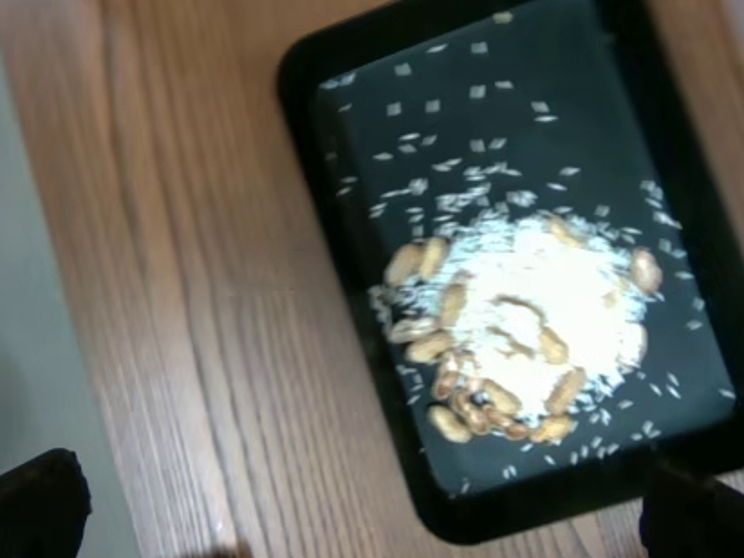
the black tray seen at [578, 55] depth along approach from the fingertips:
26.9 centimeters.
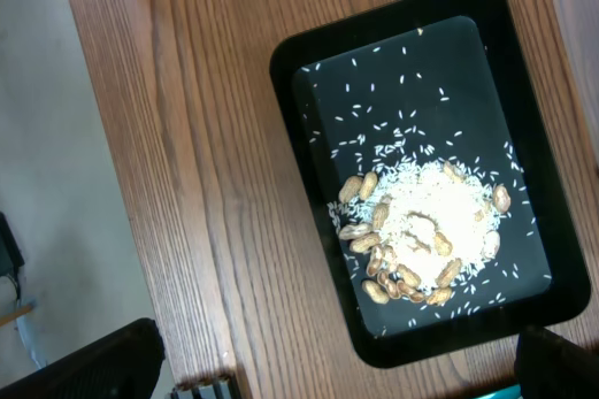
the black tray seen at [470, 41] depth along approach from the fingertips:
27.5 centimeters.
